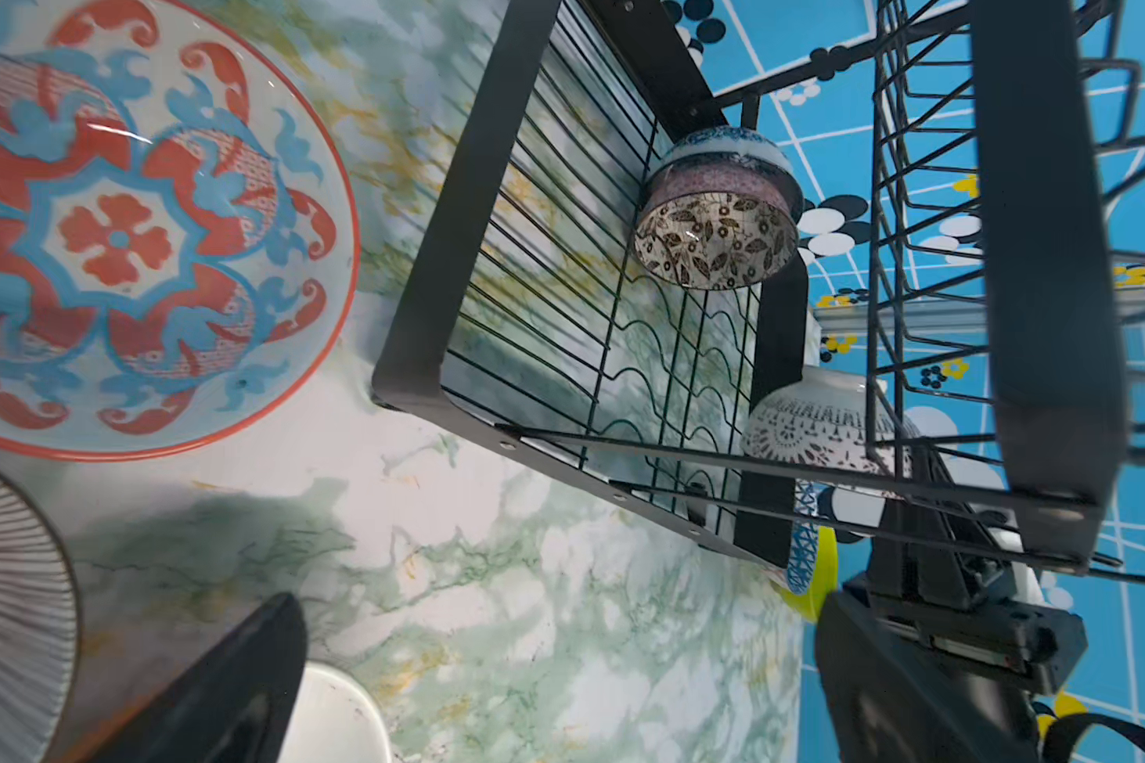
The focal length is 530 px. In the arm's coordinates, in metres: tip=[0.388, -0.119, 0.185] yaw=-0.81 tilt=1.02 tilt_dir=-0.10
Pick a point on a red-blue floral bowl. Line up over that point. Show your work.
Red-blue floral bowl: pixel (66, 206)
Spot straight below the gripper: (205, 501)
Offset right in the picture ~ -0.049 m
Offset up in the picture ~ 0.095 m
Picture right, in the arm's axes = (cos(yaw), sin(yaw)) = (cos(-0.81), sin(-0.81)) = (0.689, -0.724)
Picture up, in the arm's axes = (-sin(yaw), cos(yaw)) = (0.724, 0.689)
Move = offset right * picture right + offset up * picture up = -0.049 * (0.689, -0.724) + 0.095 * (0.724, 0.689) = (0.035, 0.101) m
Goal = tip + move = (0.388, -0.119) + (0.035, 0.101) = (0.423, -0.018) m
Length of the move = sqrt(0.035**2 + 0.101**2) = 0.107 m
Lined up to begin with (within 0.02 m)? 0.107 >= 0.02, so no
